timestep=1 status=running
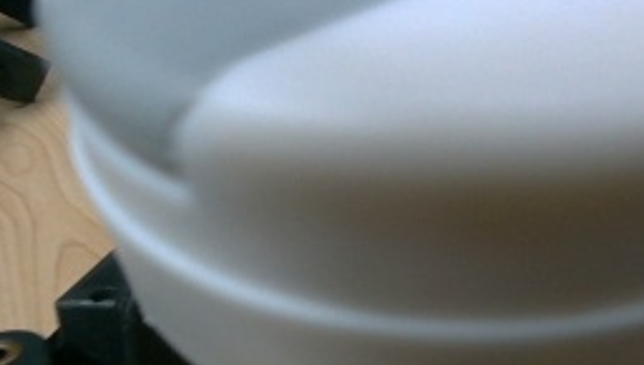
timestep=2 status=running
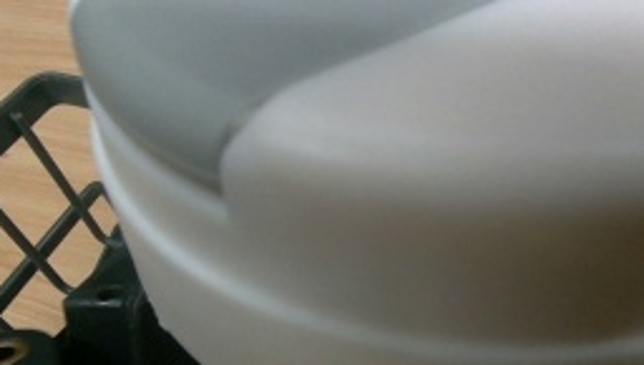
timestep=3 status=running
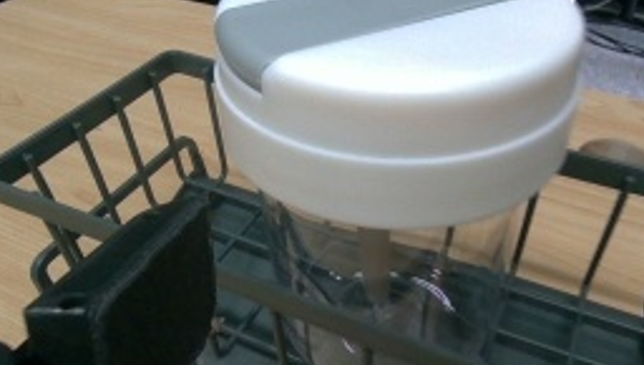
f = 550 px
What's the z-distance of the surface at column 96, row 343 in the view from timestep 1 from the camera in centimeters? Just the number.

7.1

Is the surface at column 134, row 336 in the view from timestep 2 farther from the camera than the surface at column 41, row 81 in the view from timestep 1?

No.

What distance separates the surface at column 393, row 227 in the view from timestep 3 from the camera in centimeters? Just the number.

10.5

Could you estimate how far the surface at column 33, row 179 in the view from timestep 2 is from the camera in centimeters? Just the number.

28.6

